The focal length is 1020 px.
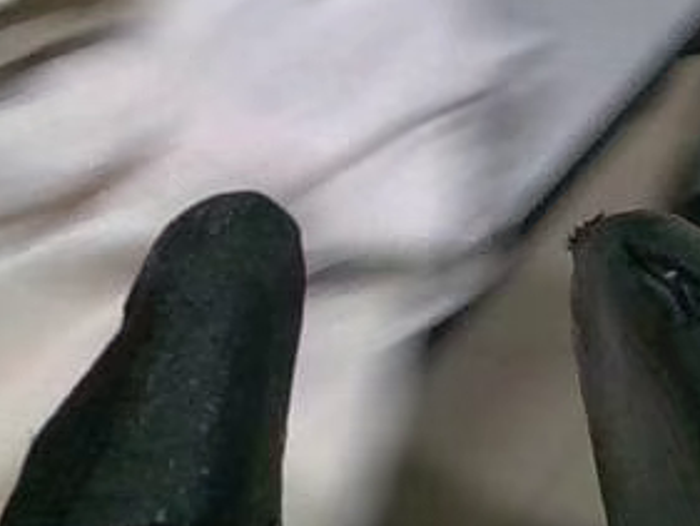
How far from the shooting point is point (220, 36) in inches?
11.49

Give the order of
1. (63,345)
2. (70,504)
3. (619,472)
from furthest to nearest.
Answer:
(63,345) → (619,472) → (70,504)

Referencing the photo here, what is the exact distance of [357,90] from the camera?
0.270 meters

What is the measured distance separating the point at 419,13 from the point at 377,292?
4.43 inches

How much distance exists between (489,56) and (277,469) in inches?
9.16

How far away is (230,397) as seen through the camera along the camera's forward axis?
0.069m

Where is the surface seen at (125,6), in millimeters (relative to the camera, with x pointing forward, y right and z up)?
(302, -68, 77)

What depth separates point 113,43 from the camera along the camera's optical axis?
287 mm

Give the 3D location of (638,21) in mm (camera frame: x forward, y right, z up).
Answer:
(355, 103, 86)

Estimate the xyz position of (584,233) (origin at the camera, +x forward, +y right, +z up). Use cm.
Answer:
(9.9, 2.3, 0.3)

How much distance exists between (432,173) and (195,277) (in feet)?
0.555

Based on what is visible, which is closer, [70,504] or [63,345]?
[70,504]

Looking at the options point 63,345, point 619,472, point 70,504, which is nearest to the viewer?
point 70,504

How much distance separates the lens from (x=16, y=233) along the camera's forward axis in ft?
0.765

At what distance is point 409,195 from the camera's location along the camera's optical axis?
23.9 cm

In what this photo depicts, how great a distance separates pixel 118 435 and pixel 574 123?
0.849 ft

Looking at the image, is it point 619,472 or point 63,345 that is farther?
point 63,345

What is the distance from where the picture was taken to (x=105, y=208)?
0.238 meters

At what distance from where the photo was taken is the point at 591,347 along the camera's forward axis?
92 mm

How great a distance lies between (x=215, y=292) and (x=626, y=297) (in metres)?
0.033

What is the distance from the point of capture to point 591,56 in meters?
0.339

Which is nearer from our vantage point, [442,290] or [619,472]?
[619,472]

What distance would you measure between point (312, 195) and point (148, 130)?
4.9cm
